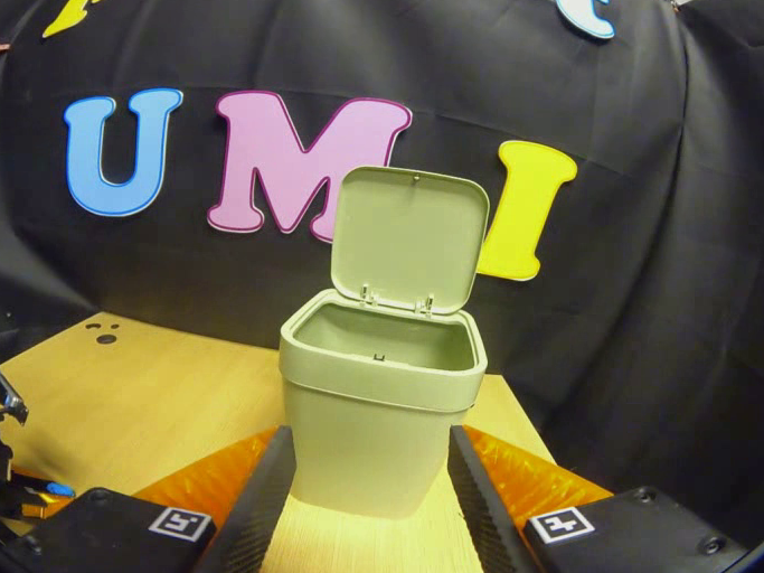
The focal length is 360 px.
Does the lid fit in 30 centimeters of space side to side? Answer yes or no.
Yes
